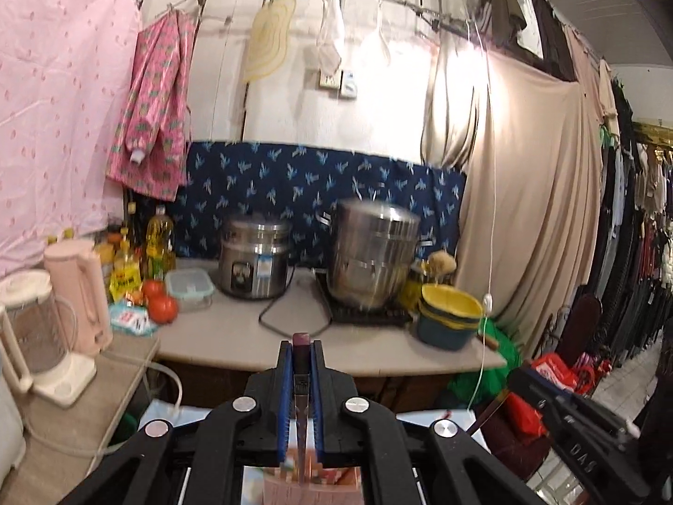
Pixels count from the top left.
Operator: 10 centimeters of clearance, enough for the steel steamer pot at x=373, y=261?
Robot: no
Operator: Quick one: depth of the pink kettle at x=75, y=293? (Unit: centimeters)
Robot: 45.0 centimeters
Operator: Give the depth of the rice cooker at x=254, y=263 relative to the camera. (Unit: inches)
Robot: 34.6 inches
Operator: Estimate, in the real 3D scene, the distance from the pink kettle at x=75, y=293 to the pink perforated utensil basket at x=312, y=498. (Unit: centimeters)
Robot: 56.2 centimeters
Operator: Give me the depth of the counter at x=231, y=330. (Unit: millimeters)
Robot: 768 millimeters
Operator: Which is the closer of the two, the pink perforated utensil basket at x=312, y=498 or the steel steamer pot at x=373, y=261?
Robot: the pink perforated utensil basket
